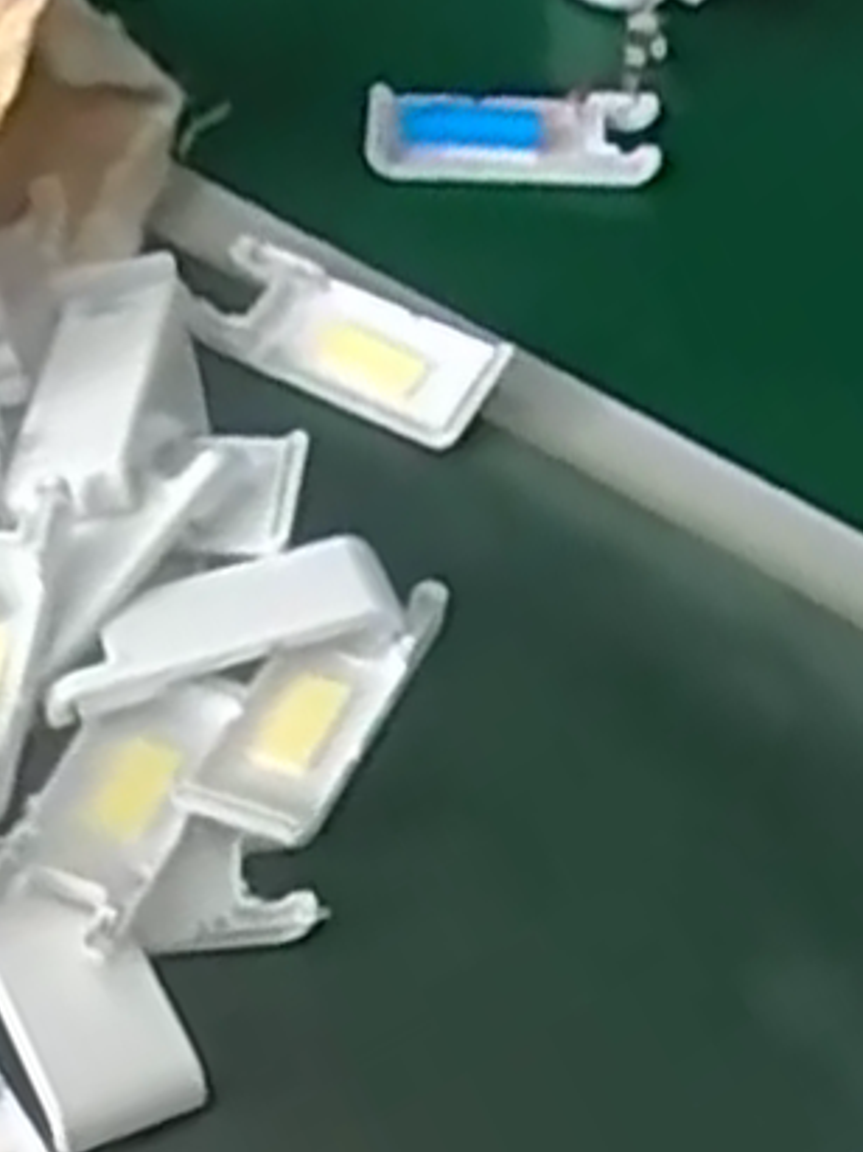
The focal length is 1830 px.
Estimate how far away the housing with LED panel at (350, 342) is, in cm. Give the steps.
Edge pixels: (192, 296), (476, 418)
Physical span ~ 9.9 cm
Span in pixels = sqrt((476 - 192)**2 + (418 - 296)**2) = 309 px
Distance from the camera = focal length * physical span / span in pixels = 1830 * 9.9 / 309 = 58.6 cm
